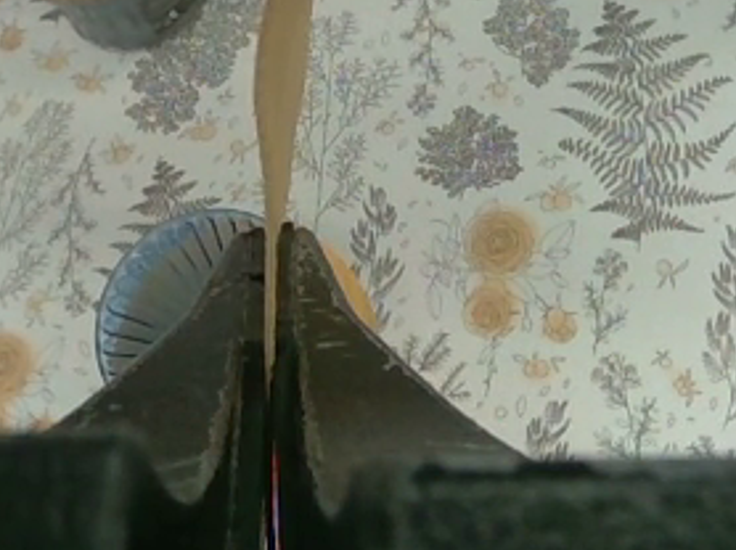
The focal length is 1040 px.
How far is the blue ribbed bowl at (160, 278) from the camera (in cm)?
43.1
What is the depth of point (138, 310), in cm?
44.2
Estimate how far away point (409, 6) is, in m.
0.68
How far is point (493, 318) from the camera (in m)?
0.58
